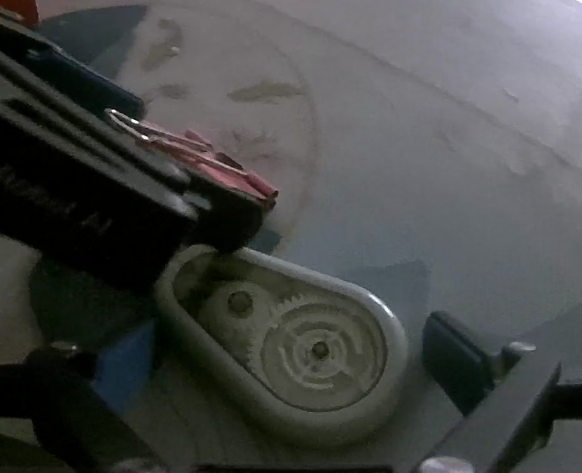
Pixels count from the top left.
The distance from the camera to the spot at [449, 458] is 2.5 inches.
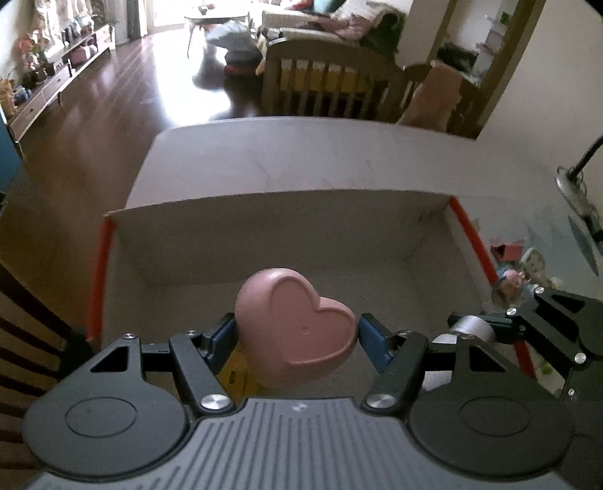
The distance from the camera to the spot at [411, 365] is 3.1 inches.
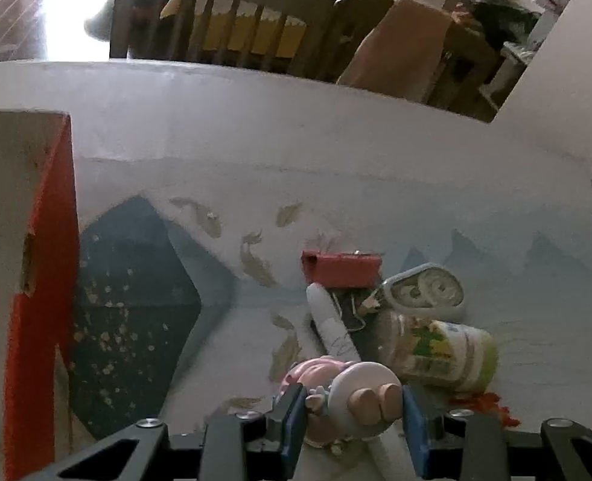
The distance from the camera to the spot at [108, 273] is 11.2 inches.
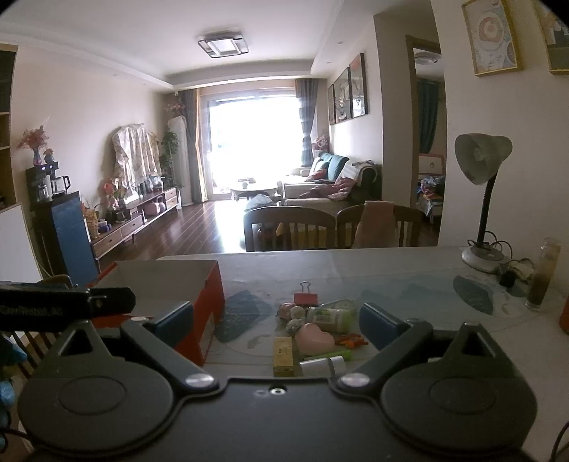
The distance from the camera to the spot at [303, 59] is 148.1 inches.
